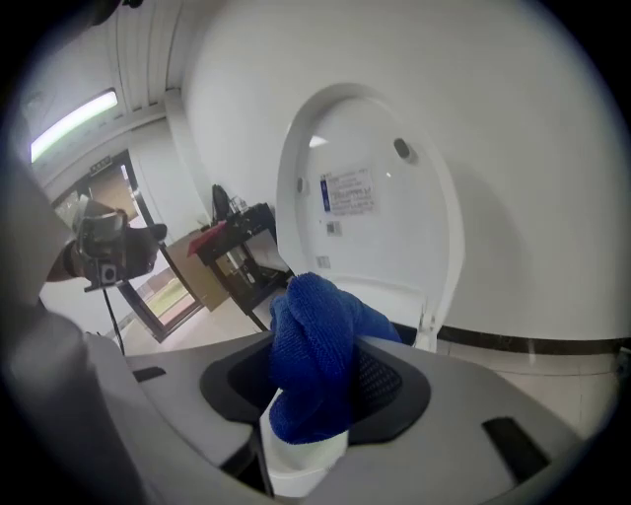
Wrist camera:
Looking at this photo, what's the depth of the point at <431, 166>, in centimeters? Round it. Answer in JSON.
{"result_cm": 19}
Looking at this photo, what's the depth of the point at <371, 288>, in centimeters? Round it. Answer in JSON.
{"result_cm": 37}
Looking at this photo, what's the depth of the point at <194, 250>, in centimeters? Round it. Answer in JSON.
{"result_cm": 63}
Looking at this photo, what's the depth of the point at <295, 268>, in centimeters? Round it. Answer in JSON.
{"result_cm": 51}
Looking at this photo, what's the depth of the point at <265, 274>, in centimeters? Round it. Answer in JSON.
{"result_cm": 114}
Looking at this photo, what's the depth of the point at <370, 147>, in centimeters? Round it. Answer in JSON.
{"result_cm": 25}
